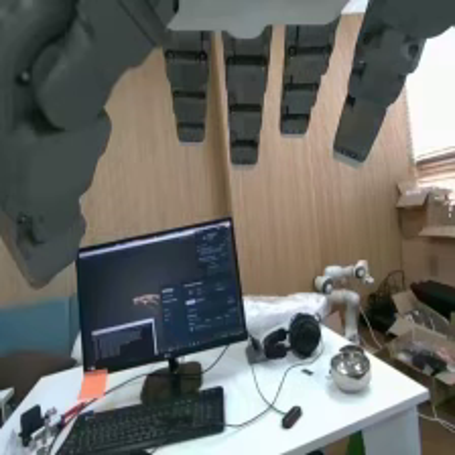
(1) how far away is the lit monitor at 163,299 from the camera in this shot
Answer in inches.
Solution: The depth is 36.8 in.
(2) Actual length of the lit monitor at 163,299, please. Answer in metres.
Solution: It's 0.533 m long.
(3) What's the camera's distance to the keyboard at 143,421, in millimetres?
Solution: Looks like 766 mm.
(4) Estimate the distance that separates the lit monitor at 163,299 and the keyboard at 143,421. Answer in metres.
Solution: About 0.279 m apart.
